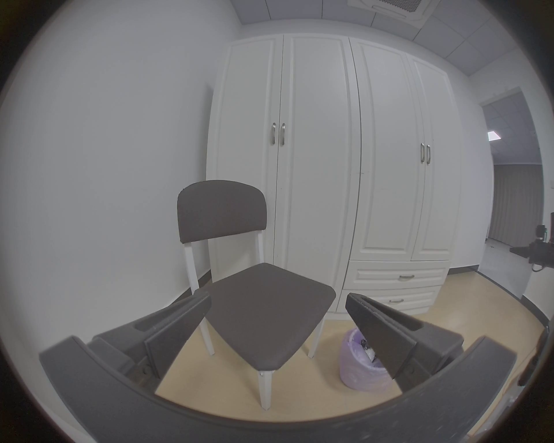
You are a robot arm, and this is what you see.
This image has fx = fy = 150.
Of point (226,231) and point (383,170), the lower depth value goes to point (226,231).
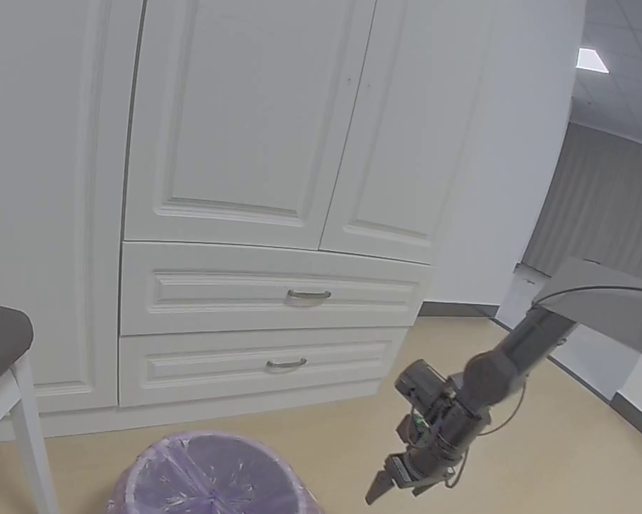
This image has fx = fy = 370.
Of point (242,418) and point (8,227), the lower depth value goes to point (8,227).
